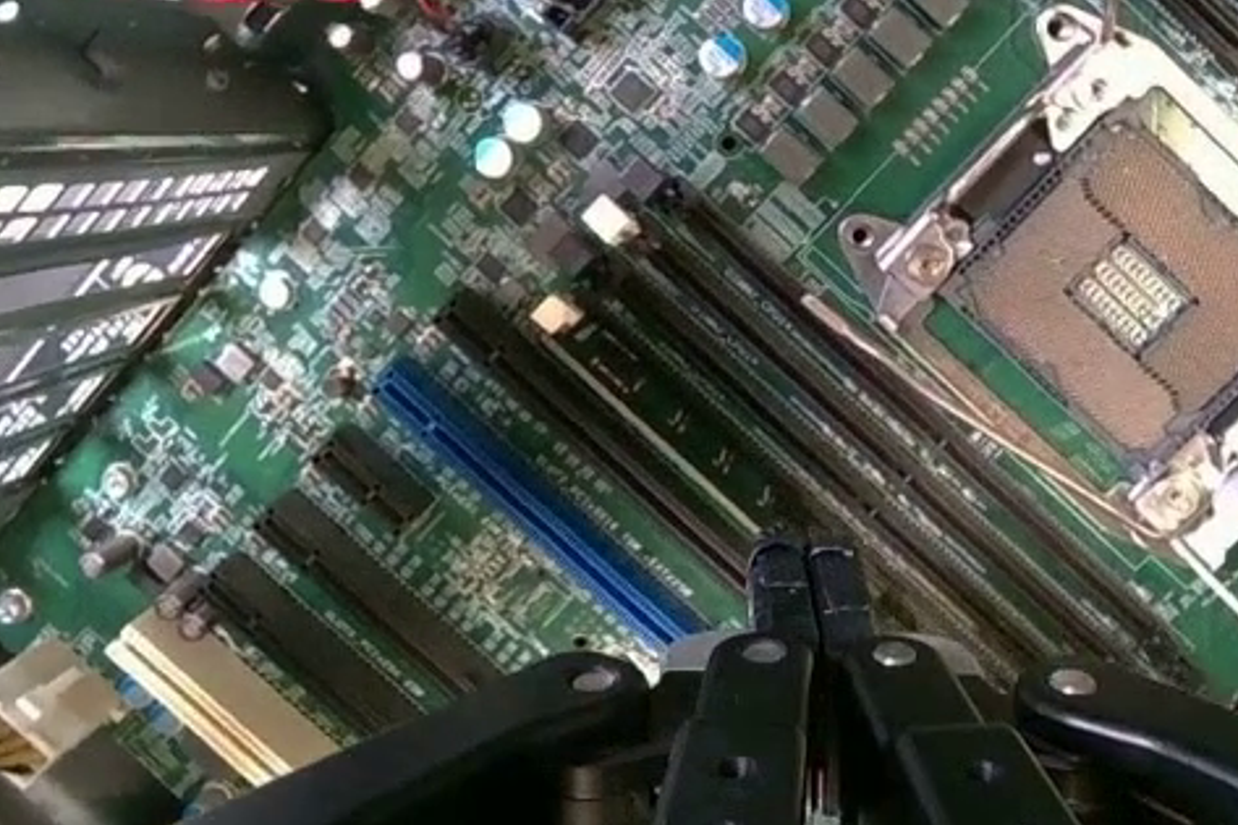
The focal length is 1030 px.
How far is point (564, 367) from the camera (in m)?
0.217
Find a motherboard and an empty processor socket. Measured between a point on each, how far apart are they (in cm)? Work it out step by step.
Motherboard: at (755, 17), depth ≈ 19.7 cm
Empty processor socket: at (1145, 271), depth ≈ 20.5 cm
Offset across the image ≈ 9.2 cm
Depth offset = 20.5 - 19.7 = 0.8 cm
Straight-line distance = √(offset across the image² + depth offset²) = √(9.2² + 0.8²) = 9.2 cm
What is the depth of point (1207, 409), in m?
0.205
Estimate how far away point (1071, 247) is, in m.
0.204
